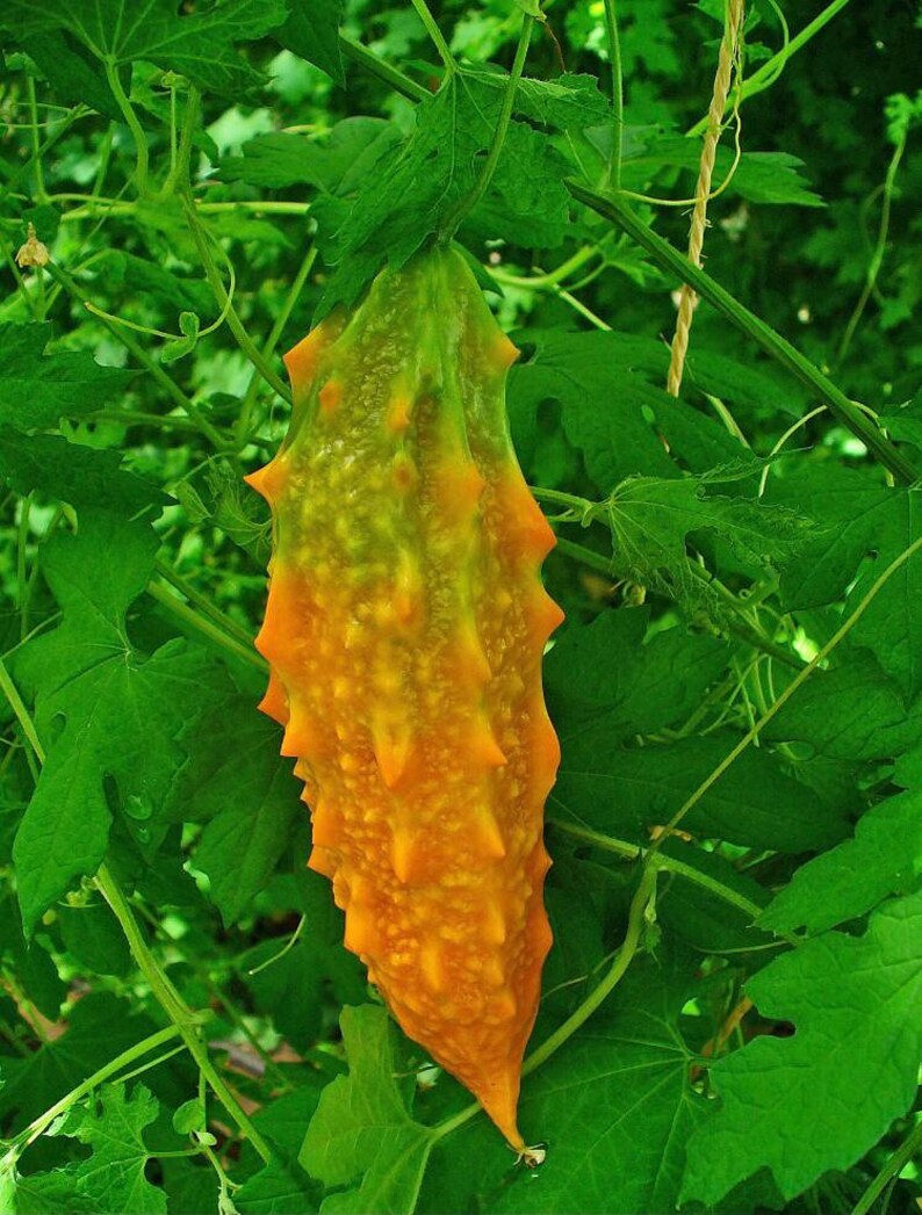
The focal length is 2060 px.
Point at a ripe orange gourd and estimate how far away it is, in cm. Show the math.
Position in the image: (418, 664)
Endpoints: (382, 275), (516, 1143)
Apparent size = sqrt((516 - 382)**2 + (1143 - 275)**2) = 878 px
True size ~ 15.5 cm
Distance = focal length * true size / apparent size = 2060 * 15.5 / 878 = 36.4 cm
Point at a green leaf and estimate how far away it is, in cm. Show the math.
Position in the image: (101, 711)
Endpoints: (28, 930), (127, 525)
Apparent size = sqrt((127 - 28)**2 + (930 - 525)**2) = 417 px
True size ~ 8.1 cm
Distance = focal length * true size / apparent size = 2060 * 8.1 / 417 = 40.0 cm
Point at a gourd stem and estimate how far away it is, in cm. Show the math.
Position in the image: (496, 140)
Endpoints: (445, 243), (533, 17)
Apparent size = sqrt((533 - 445)**2 + (243 - 17)**2) = 243 px
True size ~ 4.1 cm
Distance = focal length * true size / apparent size = 2060 * 4.1 / 243 = 34.8 cm
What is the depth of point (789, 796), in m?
0.396
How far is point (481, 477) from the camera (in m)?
0.356
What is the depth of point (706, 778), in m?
0.403
